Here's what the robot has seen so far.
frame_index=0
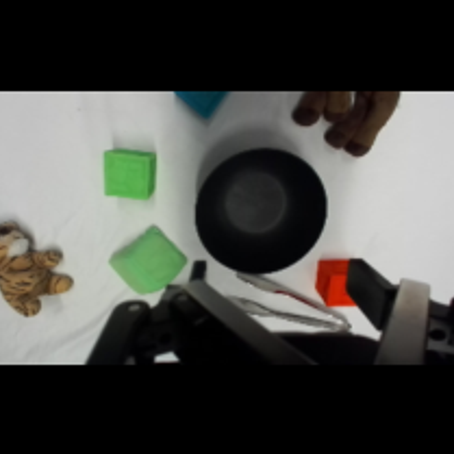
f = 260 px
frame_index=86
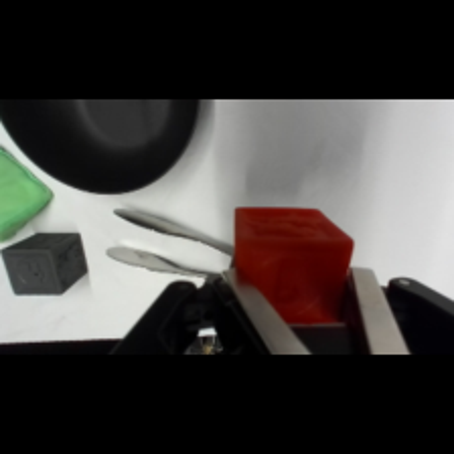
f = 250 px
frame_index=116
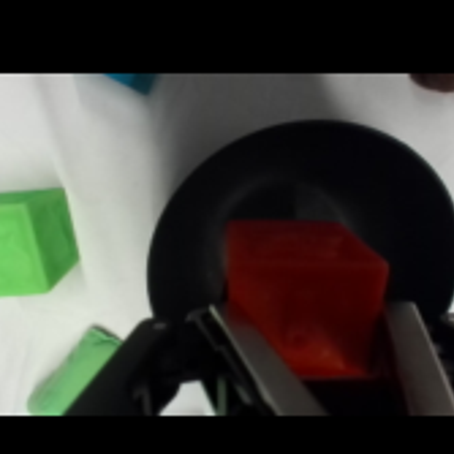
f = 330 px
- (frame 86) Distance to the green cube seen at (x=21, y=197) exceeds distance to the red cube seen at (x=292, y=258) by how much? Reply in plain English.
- 15.8 cm.
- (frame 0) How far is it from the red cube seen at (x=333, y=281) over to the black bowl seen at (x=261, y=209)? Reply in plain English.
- My estimate is 15.2 cm.
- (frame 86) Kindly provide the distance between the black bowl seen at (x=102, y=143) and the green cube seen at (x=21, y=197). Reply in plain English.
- It's about 10.9 cm.
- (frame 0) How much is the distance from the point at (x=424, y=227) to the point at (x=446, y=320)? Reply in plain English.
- I get 41.6 cm.
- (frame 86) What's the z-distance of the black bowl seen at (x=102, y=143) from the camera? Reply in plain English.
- Estimated at 25.9 cm.
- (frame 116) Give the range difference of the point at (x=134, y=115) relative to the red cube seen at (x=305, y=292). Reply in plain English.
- About 11.2 cm.
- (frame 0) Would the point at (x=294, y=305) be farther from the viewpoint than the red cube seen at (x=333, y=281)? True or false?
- true
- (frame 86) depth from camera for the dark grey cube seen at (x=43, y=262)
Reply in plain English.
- I'd estimate 25.9 cm.
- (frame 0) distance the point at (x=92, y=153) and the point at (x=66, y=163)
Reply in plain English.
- About 4.2 cm.
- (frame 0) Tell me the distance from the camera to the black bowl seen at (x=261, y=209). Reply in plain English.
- Roughly 40.8 cm.
